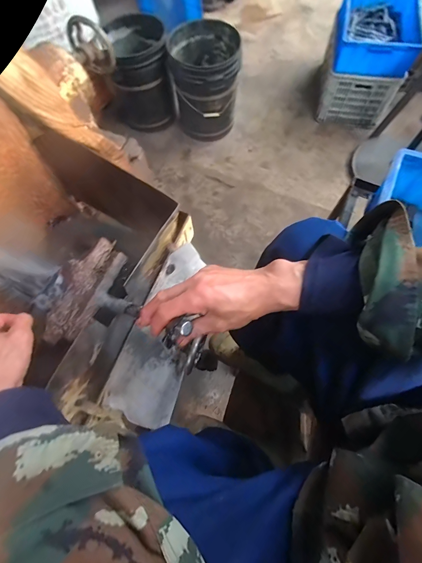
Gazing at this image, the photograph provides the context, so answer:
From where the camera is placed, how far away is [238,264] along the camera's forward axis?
1.376 meters

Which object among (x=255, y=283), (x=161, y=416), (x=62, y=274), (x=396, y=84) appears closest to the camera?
(x=255, y=283)

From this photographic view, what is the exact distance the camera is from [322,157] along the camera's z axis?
5.371ft

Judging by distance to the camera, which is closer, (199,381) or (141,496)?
(141,496)

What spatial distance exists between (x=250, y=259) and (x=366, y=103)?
45.17 inches

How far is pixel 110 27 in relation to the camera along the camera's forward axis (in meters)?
1.487

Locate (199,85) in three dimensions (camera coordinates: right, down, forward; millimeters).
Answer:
(-54, -950, 1355)

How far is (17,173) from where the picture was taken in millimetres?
524

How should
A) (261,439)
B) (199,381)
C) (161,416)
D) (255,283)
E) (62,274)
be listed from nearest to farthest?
1. (255,283)
2. (62,274)
3. (161,416)
4. (261,439)
5. (199,381)

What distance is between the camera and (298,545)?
282 millimetres

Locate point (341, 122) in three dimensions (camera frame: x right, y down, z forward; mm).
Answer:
(803, -976, 1715)

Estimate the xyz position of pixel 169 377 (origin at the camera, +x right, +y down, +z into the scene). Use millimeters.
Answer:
(-90, 207, 603)

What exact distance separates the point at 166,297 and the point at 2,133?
1.390 feet

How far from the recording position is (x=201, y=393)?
3.950ft

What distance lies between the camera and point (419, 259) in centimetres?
26.2

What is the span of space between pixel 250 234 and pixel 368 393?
1.165 metres

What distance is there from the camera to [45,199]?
600 millimetres

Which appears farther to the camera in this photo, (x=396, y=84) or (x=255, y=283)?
(x=396, y=84)

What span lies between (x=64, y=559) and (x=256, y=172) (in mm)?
1662

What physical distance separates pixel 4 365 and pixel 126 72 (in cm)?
165.0

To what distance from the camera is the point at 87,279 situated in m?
0.436

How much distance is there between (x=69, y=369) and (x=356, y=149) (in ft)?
5.881

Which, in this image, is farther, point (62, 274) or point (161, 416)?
point (161, 416)
